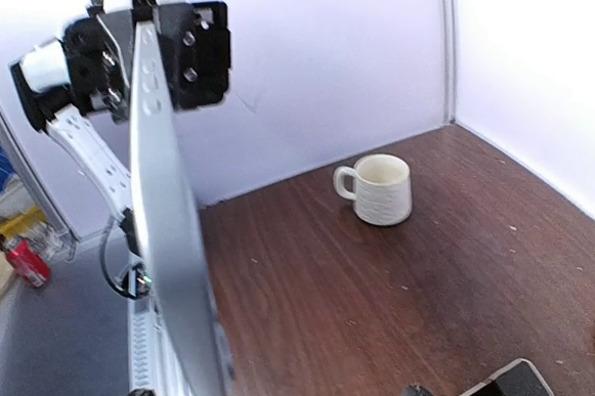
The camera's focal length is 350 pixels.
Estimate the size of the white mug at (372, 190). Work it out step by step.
Physical size ≈ 12.5 cm
Edge pixels: (369, 154), (375, 225)
Size in pixels = sqrt((375 - 369)^2 + (225 - 154)^2) = 71 px
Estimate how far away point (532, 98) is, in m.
0.543
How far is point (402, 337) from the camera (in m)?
0.413
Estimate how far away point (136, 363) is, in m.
0.462
